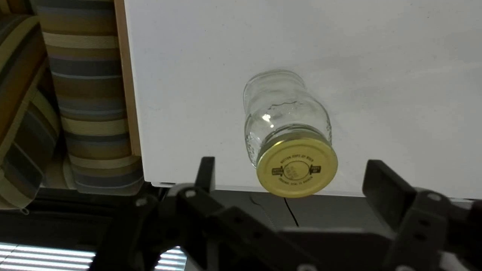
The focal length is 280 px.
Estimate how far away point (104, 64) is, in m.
0.41
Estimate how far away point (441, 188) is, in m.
0.45
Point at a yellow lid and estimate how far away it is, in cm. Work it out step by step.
Position in the image: (296, 168)
Opposite edges: (257, 164), (337, 164)
Apparent span = 337 - 257 = 80 px
Actual span ≈ 6.5 cm
Depth = focal length · actual span / apparent span = 280 · 6.5 / 80 = 22.8 cm
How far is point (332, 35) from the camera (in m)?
0.34
